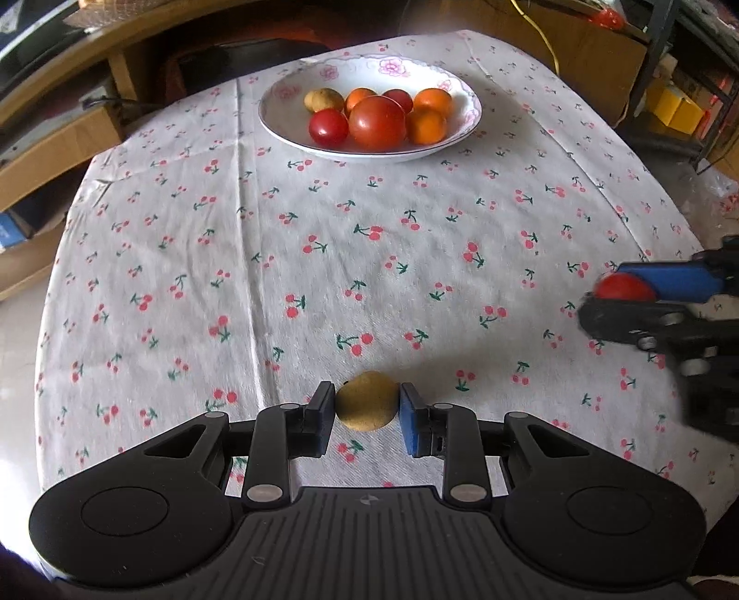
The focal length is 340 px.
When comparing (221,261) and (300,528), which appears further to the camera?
(221,261)

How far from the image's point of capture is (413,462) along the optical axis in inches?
6.16

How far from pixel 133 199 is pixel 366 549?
310 mm

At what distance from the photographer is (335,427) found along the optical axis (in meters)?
0.164

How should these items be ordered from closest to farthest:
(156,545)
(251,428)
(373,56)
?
(156,545), (251,428), (373,56)

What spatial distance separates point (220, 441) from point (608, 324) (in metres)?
0.141

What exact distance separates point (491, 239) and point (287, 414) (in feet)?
0.570

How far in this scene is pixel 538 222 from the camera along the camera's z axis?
0.222m

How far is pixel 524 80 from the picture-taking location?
32.1cm

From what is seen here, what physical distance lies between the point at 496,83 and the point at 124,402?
45.9 cm

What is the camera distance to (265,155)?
0.835 feet

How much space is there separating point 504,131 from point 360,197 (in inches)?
6.44

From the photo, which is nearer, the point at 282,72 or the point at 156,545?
the point at 156,545

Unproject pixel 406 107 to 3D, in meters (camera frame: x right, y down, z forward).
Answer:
(0.031, -0.171, 0.252)

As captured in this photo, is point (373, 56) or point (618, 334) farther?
point (373, 56)

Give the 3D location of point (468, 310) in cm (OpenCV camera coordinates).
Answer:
(5.7, -0.1, 19.3)

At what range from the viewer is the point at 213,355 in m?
0.179

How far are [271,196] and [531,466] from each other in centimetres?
23.2

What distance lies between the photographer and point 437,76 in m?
0.269

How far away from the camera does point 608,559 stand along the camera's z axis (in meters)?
0.034

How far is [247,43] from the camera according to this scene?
1.081 ft

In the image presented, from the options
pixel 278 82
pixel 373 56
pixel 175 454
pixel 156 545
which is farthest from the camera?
pixel 373 56

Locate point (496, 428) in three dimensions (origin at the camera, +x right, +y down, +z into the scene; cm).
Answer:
(3.8, 3.5, 9.5)
